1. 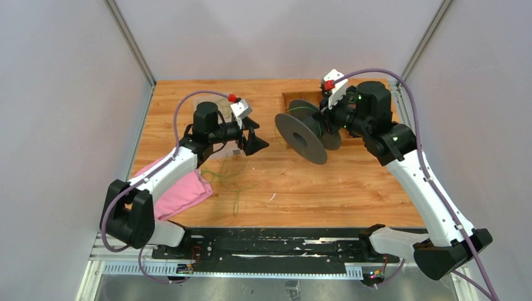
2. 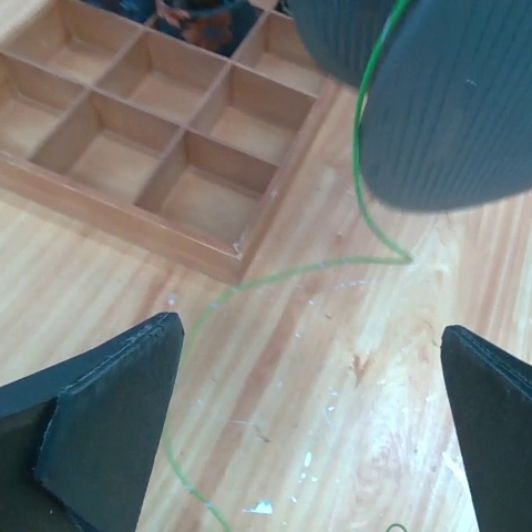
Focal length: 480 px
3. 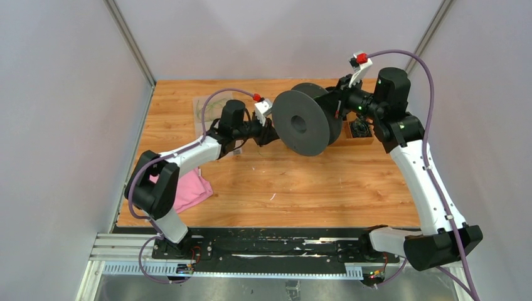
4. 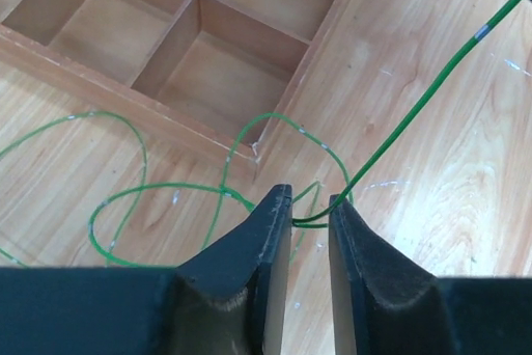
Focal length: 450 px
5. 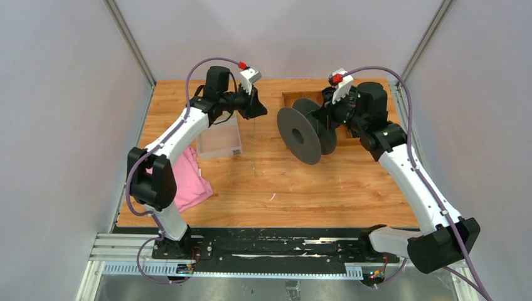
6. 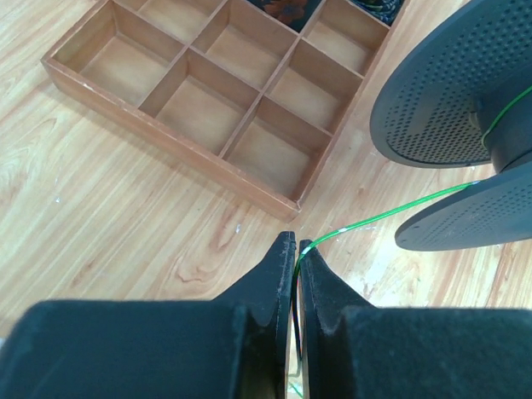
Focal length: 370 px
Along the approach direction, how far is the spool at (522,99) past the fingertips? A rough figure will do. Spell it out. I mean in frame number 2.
five centimetres

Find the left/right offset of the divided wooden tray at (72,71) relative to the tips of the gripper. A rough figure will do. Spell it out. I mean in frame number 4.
fourteen centimetres to the left

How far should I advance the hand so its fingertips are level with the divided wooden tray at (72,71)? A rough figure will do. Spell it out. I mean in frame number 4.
eleven centimetres

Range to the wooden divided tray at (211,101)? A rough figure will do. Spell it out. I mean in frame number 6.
thirty-nine centimetres

